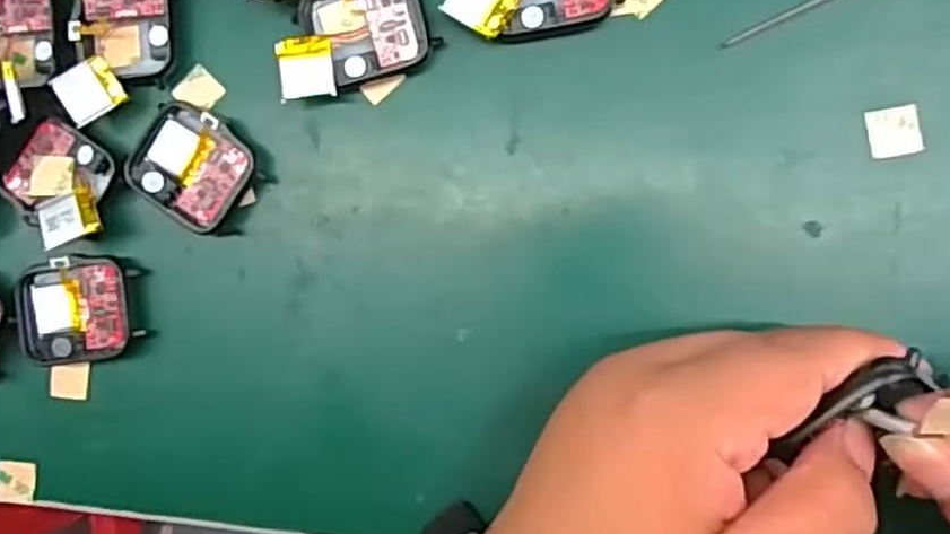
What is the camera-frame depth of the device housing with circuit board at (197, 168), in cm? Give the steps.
Edges: (146, 132), (240, 201)
True span across the line of sight ~ 4.2 cm
Span in pixels = sqrt((240 - 146)**2 + (201 - 132)**2) = 117 px
Focal length ~ 850 px
Depth = focal length * true span / span in pixels = 850 * 4.2 / 117 = 30.5 cm
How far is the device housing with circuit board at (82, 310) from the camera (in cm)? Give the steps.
Edges: (19, 332), (149, 333)
True span across the line of sight ~ 4.8 cm
Span in pixels = sqrt((149 - 19)**2 + (333 - 332)**2) = 130 px
Depth = focal length * true span / span in pixels = 850 * 4.8 / 130 = 31.4 cm
